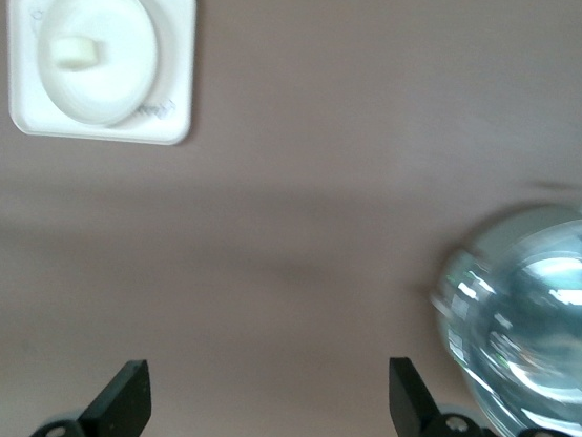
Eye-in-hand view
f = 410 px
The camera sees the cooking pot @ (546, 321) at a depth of 44 centimeters.
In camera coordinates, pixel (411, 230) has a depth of 51 centimeters.
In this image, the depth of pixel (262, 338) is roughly 59 centimeters.
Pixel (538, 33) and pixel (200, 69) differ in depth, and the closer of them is pixel (538, 33).
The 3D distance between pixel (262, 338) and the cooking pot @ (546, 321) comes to 36 centimeters.
